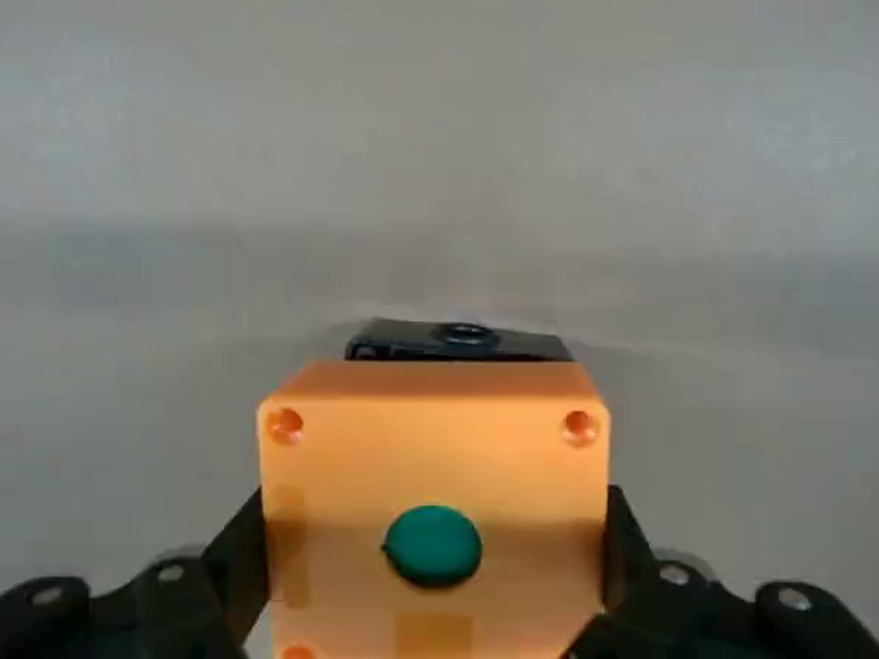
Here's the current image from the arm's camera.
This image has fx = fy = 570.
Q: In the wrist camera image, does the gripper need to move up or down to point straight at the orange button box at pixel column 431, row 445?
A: Up
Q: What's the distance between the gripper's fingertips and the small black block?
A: About 5.0cm
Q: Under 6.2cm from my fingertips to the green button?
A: Yes
